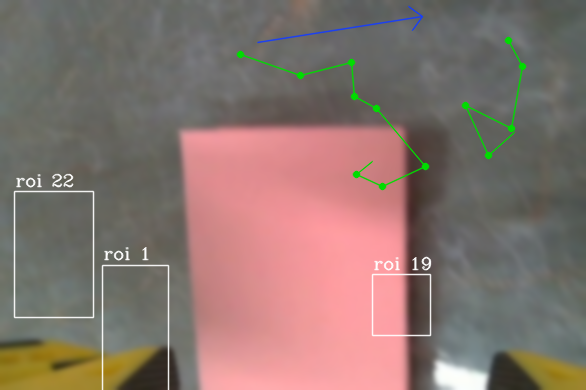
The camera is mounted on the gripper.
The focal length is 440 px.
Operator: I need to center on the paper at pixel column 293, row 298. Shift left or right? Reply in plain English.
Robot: Left, judging by the image.
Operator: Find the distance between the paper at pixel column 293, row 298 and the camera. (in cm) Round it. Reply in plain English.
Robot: I'd say 15 cm.
